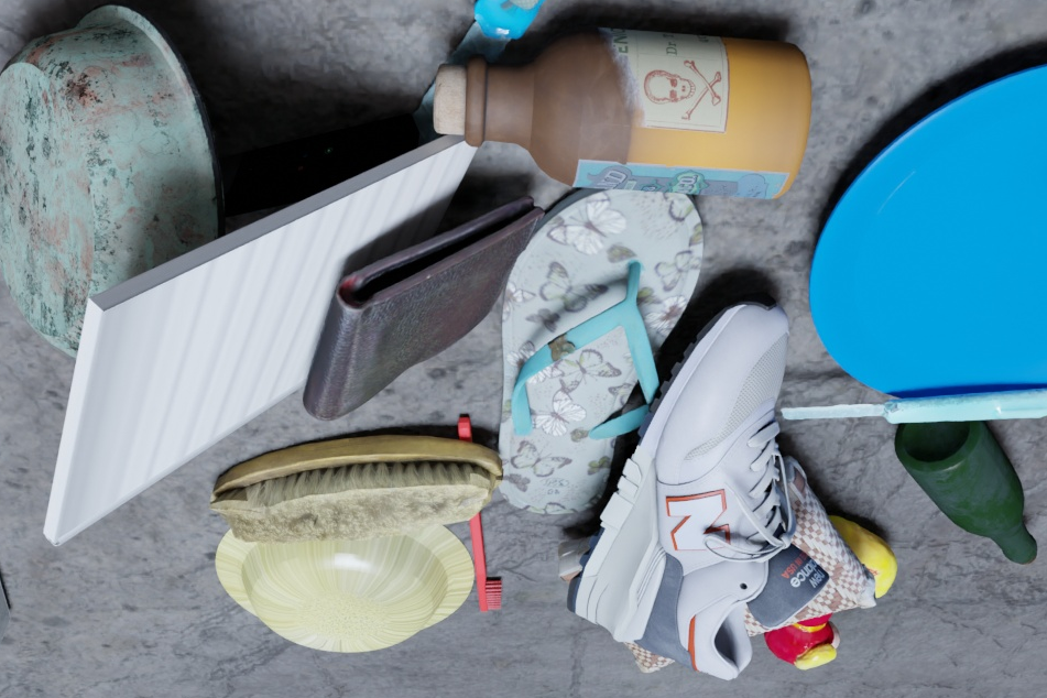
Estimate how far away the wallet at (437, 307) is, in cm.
48.7
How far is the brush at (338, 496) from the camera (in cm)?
63.3
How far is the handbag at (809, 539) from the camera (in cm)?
68.4
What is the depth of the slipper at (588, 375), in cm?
57.4
